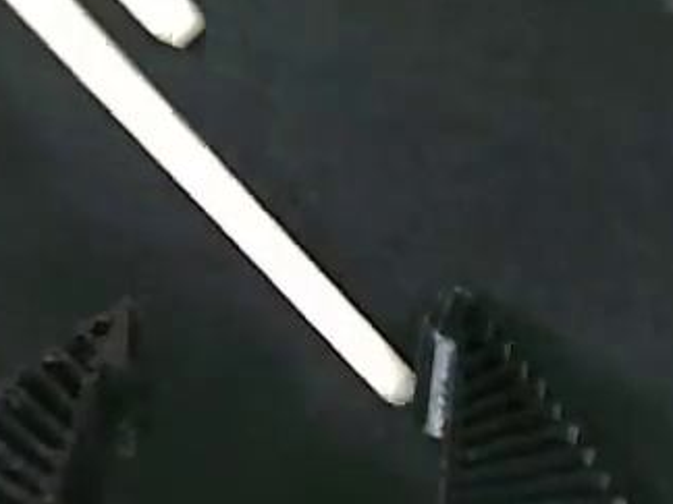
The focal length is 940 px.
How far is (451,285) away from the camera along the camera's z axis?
13.8 cm

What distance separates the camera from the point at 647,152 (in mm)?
128

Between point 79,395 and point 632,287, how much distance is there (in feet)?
0.25

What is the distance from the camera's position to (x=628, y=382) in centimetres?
14.1

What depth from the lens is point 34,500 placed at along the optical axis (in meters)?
0.09

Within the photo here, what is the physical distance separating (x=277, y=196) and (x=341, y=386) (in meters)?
0.03

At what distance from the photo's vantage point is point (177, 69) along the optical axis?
129 mm

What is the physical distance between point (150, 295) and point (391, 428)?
1.67 inches

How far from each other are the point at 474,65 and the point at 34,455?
0.07 m

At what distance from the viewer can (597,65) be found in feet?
0.41

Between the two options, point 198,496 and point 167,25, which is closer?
point 167,25

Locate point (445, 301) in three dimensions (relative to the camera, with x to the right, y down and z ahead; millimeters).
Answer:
(15, 7, 136)

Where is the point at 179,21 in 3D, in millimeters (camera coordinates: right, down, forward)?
(-21, -31, 125)

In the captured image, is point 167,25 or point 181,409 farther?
point 181,409

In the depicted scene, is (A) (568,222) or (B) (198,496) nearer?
(A) (568,222)

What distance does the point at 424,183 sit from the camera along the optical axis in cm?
13.2

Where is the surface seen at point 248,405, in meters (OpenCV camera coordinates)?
(-0.014, 0.024, 0.151)

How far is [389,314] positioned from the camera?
0.14m

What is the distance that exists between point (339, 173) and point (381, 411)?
0.04 meters

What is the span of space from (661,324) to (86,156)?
0.08m

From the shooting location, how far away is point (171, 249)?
141mm
